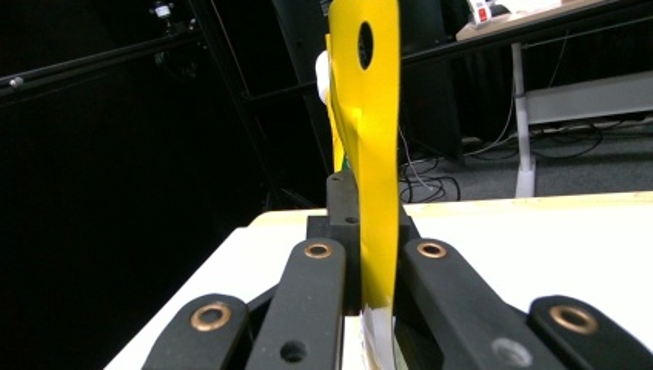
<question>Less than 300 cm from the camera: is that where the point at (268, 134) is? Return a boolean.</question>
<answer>True</answer>
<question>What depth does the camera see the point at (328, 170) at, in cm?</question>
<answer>164.9 cm.</answer>
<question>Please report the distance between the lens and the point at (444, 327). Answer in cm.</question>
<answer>5.5 cm.</answer>
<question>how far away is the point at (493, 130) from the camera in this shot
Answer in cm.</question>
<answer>185.5 cm.</answer>
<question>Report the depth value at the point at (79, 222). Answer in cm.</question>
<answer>93.6 cm.</answer>
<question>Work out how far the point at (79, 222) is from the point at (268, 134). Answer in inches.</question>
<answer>33.1 in.</answer>
